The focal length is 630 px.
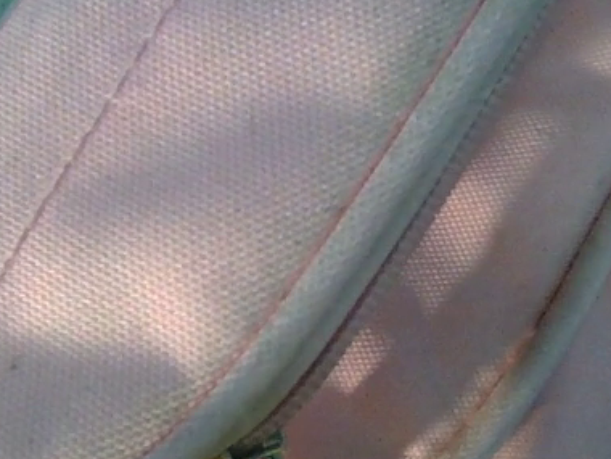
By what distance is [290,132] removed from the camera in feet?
0.261

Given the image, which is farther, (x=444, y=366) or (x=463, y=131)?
(x=444, y=366)

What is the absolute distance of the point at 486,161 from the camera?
0.354 feet

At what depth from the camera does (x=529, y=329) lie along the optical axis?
11.1 cm

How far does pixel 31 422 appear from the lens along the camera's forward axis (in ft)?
0.248

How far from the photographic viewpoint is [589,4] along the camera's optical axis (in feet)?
0.359

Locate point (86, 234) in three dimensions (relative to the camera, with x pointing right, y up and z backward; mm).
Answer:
(-28, -1, -79)

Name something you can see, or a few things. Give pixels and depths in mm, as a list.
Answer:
- paler pocket (147, 232): 79 mm

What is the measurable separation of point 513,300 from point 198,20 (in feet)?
0.227

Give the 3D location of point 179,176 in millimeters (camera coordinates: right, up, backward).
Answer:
(-16, 7, -80)

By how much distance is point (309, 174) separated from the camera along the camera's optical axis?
7.9 cm

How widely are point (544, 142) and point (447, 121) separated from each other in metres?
0.038

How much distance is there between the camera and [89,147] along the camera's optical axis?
0.265 feet

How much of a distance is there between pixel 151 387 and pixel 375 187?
0.037m

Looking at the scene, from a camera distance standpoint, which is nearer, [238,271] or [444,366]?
[238,271]

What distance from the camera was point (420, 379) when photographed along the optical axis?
0.109 meters
